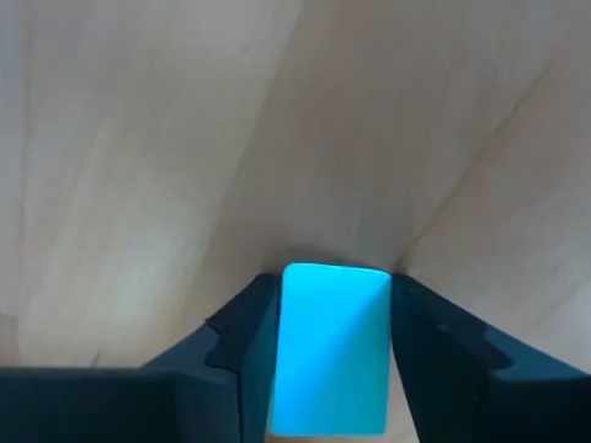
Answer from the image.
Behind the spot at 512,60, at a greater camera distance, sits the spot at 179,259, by 1.3 inches.
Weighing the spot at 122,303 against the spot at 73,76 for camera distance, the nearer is the spot at 73,76.
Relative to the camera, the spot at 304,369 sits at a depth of 3.8 inches.
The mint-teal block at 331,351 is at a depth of 3.8 inches.
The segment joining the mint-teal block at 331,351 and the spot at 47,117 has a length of 3.3 inches.
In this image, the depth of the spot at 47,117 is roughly 3.4 inches.
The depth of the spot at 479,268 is 3.7 inches.
